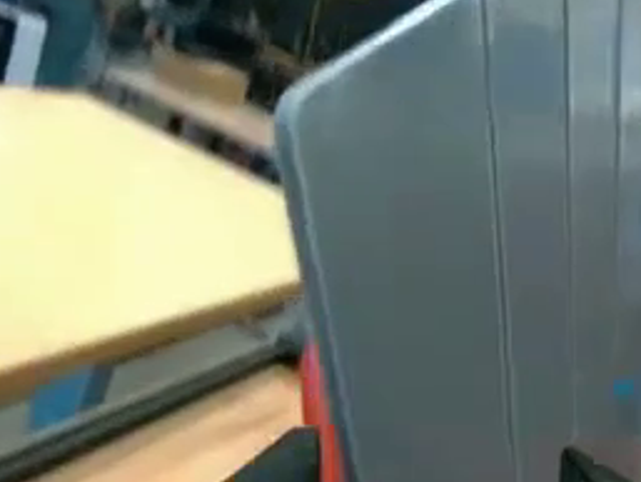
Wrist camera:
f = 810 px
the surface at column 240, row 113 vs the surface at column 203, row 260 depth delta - 2.17 meters
